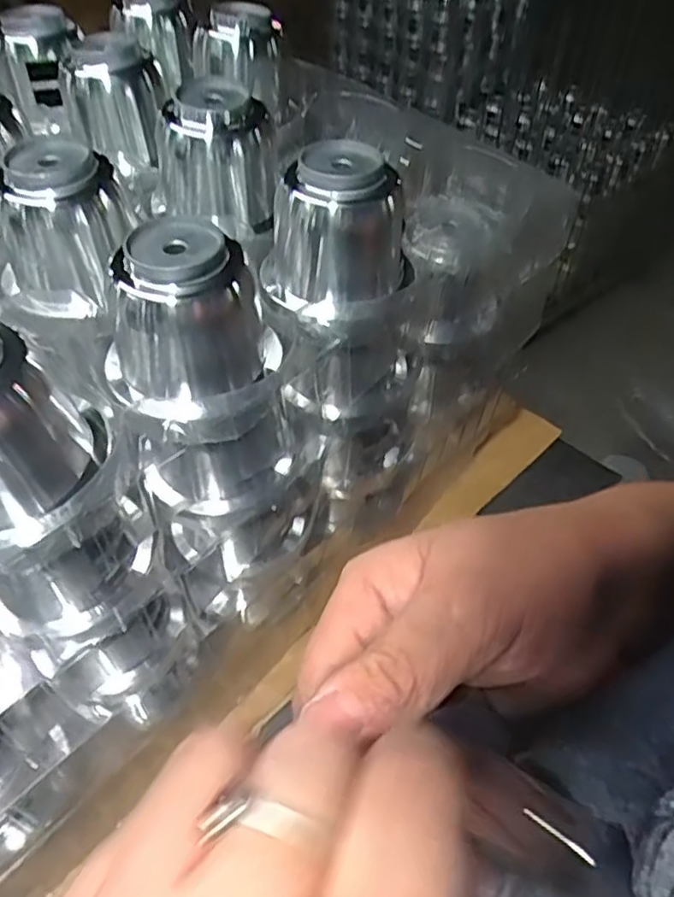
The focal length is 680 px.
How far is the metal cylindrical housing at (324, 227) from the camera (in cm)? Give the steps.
Edge pixels: (332, 138), (332, 317)
Real span ≈ 9.9 cm
Apparent span = 317 - 138 = 179 px
Depth = focal length × real span / apparent span = 680 × 9.9 / 179 = 37.6 cm
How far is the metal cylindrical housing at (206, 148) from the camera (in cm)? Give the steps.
Edge pixels: (223, 77), (223, 229)
Real span ≈ 9.5 cm
Apparent span = 229 - 77 = 152 px
Depth = focal length × real span / apparent span = 680 × 9.5 / 152 = 42.5 cm
